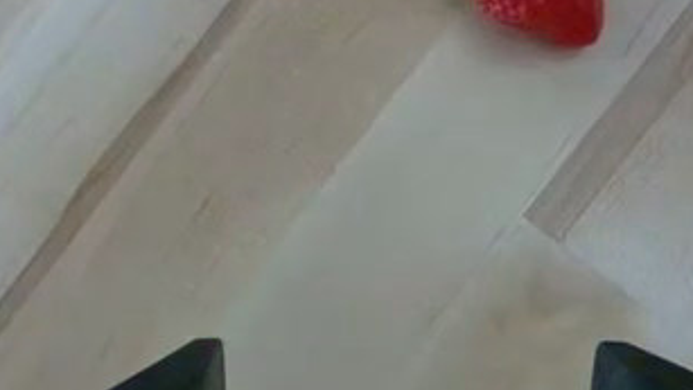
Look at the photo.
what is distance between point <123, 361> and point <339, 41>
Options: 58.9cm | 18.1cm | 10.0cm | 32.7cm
10.0cm
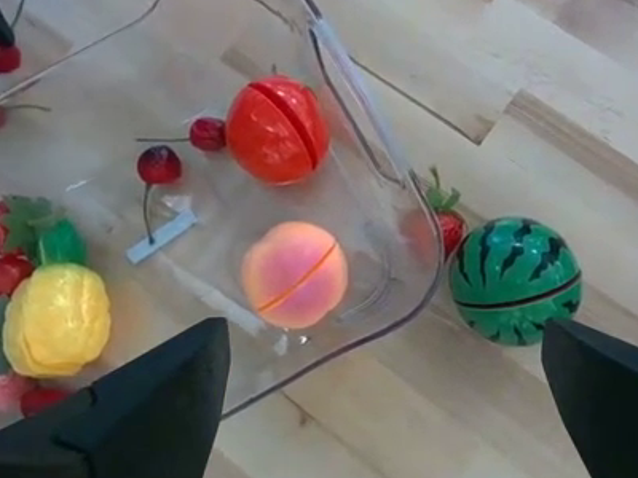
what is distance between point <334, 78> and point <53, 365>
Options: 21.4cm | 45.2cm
21.4cm
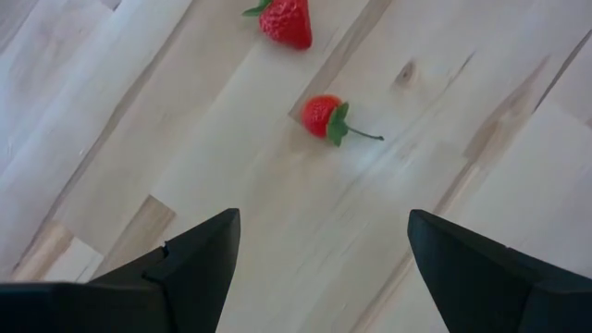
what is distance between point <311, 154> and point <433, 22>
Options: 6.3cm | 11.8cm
11.8cm
